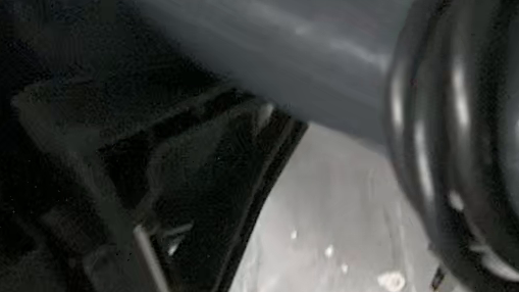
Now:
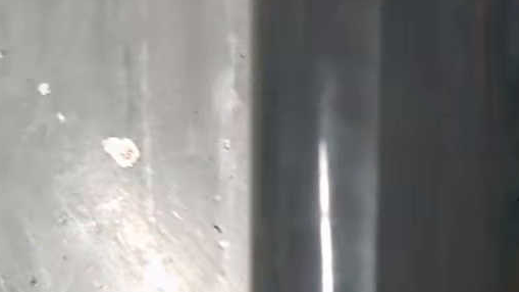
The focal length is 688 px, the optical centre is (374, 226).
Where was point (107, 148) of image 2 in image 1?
[381, 282]
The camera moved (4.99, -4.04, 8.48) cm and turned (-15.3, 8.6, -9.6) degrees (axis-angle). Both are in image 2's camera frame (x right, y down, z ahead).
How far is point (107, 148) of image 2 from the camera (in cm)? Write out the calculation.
Same point in image 1: (381, 282)
Lens distortion: small, but non-square pixels can throw off triangulation
Depth by eye: about 23.6 cm
